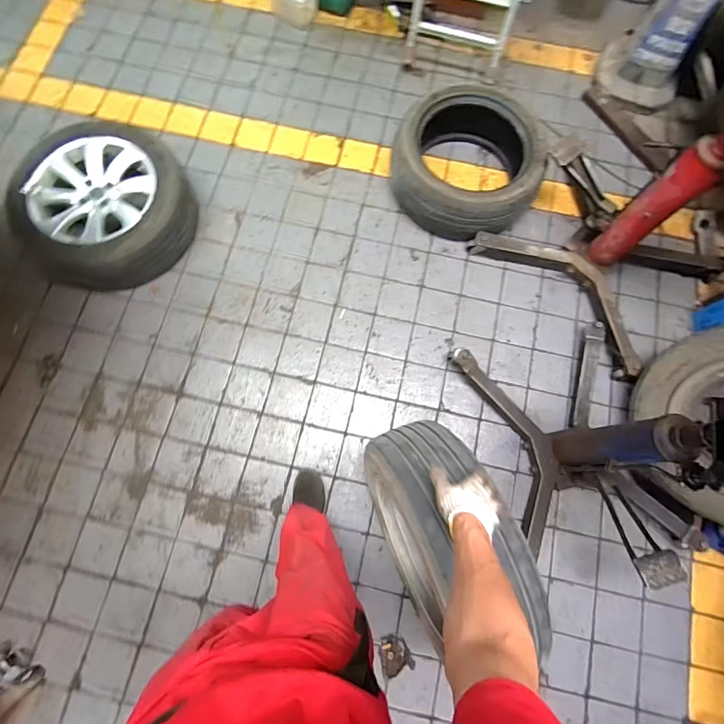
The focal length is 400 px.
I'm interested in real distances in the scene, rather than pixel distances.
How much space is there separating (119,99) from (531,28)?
1.999 m

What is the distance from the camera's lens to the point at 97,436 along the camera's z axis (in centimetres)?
143.1

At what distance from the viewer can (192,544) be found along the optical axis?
1344mm

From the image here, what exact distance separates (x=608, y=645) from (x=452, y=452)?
1001 millimetres

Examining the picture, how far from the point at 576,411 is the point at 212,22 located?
237.5 centimetres

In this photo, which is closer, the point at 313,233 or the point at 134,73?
the point at 313,233

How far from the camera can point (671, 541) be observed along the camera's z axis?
133.5 centimetres

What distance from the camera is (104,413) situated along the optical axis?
4.766ft

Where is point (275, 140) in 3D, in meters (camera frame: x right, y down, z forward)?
(-0.375, -0.964, 1.749)

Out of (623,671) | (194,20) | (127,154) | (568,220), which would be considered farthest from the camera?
(194,20)

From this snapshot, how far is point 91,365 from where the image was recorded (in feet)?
4.936

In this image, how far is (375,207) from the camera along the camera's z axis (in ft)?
5.482

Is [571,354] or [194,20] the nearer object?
[571,354]

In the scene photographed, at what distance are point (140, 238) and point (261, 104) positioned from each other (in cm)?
84.9

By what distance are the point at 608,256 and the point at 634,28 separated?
1214 millimetres

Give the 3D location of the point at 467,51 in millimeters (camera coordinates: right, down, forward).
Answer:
(498, -1459, 1889)

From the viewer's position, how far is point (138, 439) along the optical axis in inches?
56.21

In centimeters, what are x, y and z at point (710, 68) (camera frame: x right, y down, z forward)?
(137.9, -116.3, 159.3)

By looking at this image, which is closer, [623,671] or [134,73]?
[623,671]

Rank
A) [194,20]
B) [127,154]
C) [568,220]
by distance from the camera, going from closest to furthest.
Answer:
[127,154]
[568,220]
[194,20]

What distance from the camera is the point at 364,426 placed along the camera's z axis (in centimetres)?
144.7

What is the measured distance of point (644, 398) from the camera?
139.9 cm

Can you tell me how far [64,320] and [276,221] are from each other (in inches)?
35.36
